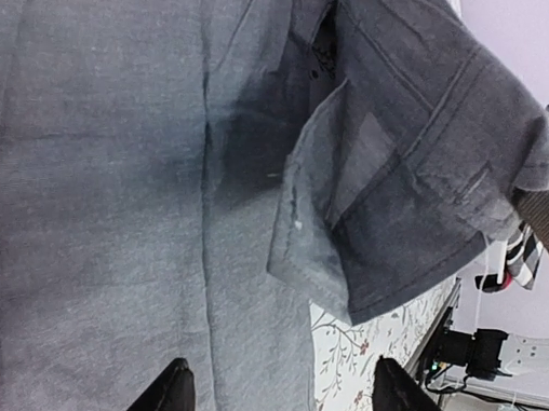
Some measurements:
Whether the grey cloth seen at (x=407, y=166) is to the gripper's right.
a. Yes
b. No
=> a.
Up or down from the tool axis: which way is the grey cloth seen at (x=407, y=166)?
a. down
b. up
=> b.
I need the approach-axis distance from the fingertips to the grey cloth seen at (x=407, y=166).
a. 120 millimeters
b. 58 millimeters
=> b.
